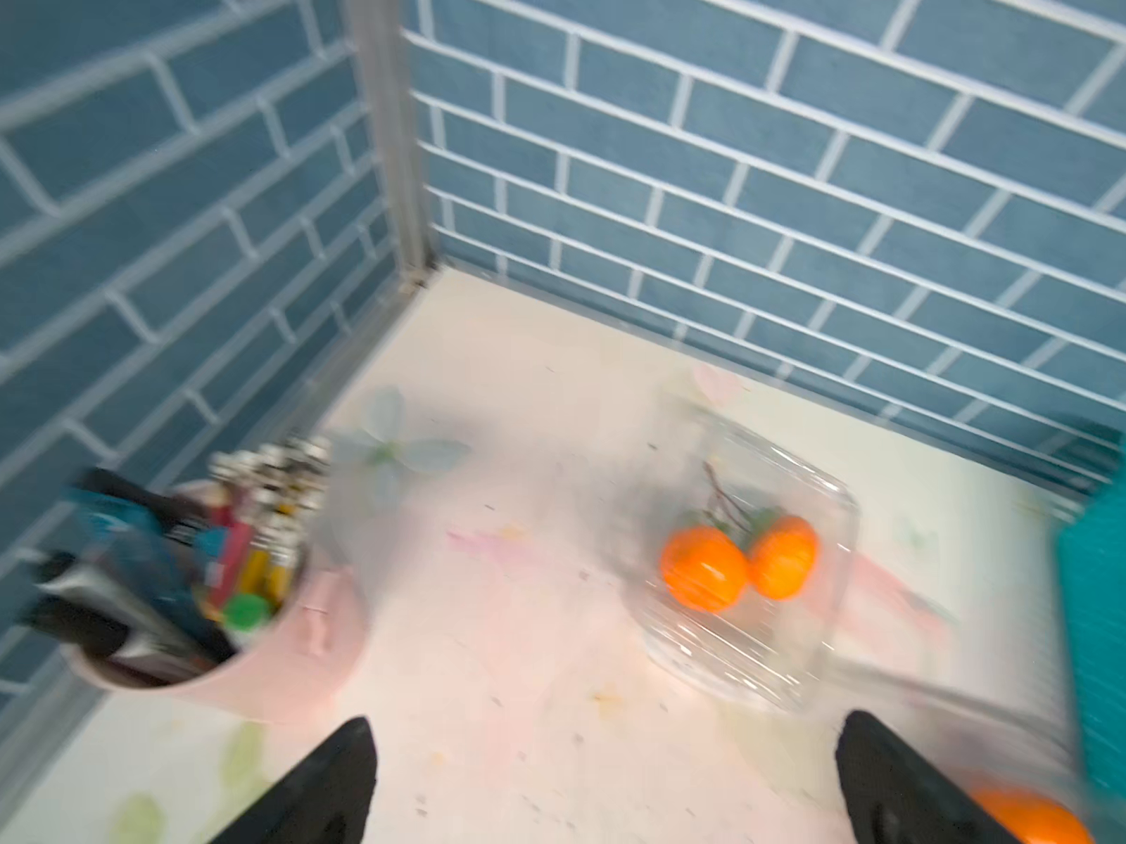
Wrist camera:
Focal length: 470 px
Input: Quick check: width of the container seen at [751, 652], in cm?
Output: 17.5 centimetres.
Input: What distance separates the container seen at [751, 652] from the camera, in cm?
Output: 35.4 centimetres.
Input: Between the orange seen at [704, 564] and the pink pencil cup, which is at greater depth?
Output: The orange.
Input: How long would a straight line from the pink pencil cup seen at [287, 675] to the container seen at [751, 652] be, in cm?
Output: 29.5 centimetres.
